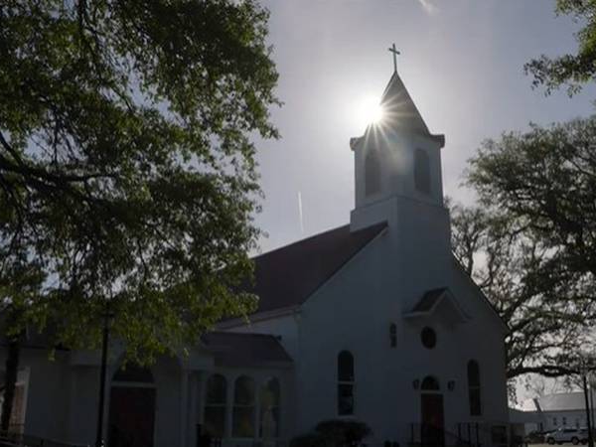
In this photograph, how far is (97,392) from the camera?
21.4m

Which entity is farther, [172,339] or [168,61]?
[172,339]

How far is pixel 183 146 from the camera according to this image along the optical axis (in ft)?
47.4

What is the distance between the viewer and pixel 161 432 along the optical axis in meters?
22.6

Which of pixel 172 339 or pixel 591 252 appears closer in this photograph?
pixel 172 339

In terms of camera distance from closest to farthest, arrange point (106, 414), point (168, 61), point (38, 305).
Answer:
point (168, 61) → point (38, 305) → point (106, 414)

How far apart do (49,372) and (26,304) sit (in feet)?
21.6

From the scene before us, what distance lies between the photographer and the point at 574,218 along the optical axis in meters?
25.6

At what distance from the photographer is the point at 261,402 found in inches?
982

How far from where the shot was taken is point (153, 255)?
14.3 metres

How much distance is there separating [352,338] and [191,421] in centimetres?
716

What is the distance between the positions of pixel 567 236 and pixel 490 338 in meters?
6.87

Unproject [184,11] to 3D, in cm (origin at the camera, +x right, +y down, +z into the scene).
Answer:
(-191, -357, 1213)

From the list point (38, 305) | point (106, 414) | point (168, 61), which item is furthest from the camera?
point (106, 414)

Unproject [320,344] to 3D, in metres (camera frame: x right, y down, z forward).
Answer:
(0.81, 4.38, 25.93)

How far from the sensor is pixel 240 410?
24.6 meters

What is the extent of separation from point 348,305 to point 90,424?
10.2 m

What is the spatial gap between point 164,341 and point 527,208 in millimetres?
16903

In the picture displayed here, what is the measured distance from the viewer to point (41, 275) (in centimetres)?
1437

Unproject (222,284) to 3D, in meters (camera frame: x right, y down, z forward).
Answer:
(-1.61, 1.30, 15.26)

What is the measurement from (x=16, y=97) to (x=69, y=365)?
11.0m

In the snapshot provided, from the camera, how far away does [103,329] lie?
49.1ft

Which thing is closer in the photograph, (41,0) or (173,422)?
(41,0)
